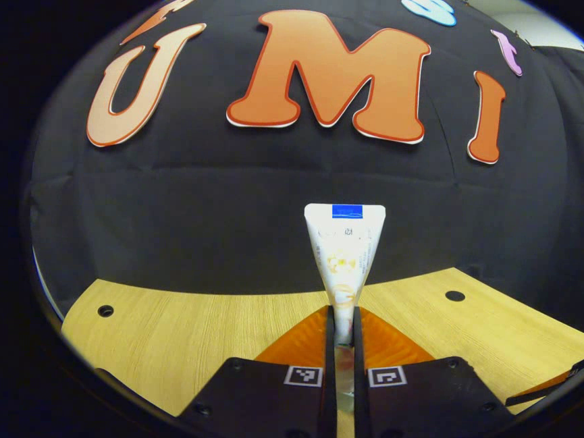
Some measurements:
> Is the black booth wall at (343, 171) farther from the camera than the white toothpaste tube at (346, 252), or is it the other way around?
black booth wall
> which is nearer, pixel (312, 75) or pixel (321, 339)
pixel (321, 339)
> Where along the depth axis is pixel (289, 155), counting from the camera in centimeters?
35.4
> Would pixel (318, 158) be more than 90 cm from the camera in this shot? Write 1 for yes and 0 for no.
0
